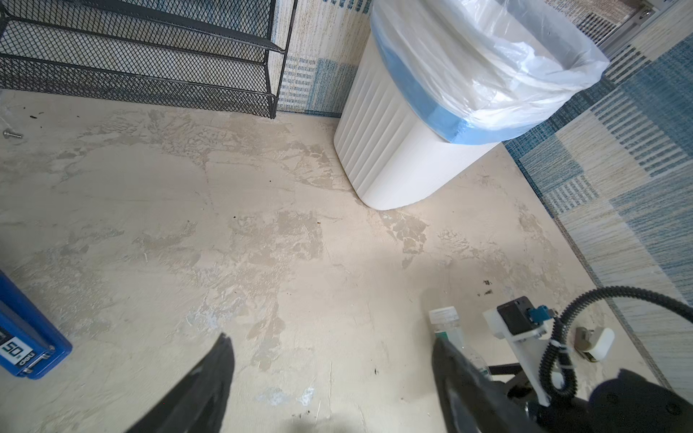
Is the gap between the fingertips and the white ribbed bin at (x=398, y=161) smaller than 10 cm? True or false?
false
